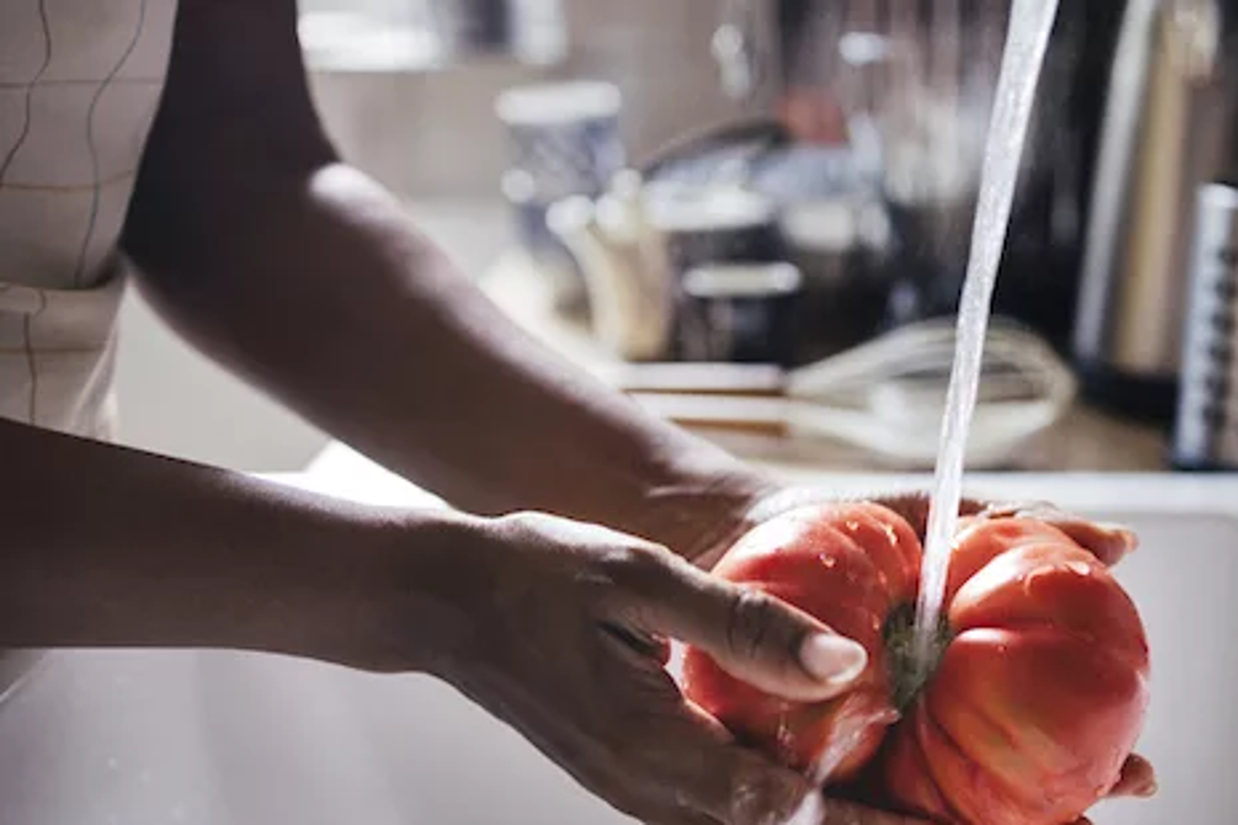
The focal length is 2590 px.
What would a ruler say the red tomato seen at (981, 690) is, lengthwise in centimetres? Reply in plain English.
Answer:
A ruler laid along the red tomato seen at (981, 690) would read about 12.6 cm.
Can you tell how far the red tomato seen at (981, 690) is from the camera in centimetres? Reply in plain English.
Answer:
In this image, the depth of the red tomato seen at (981, 690) is roughly 72.3 cm.
